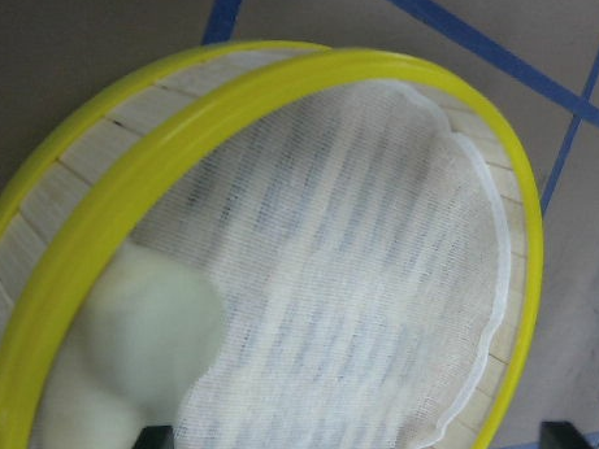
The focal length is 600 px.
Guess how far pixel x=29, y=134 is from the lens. approximately 17.9 centimeters
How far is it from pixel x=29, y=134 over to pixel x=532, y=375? approximately 36.8 centimeters
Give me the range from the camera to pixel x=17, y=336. approximately 13.5 centimeters
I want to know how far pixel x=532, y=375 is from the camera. approximately 42.1 centimeters
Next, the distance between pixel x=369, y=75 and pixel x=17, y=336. approximately 11.4 centimeters
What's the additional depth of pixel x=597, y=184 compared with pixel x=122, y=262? approximately 24.3 centimeters
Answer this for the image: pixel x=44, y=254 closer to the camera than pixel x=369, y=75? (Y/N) Y
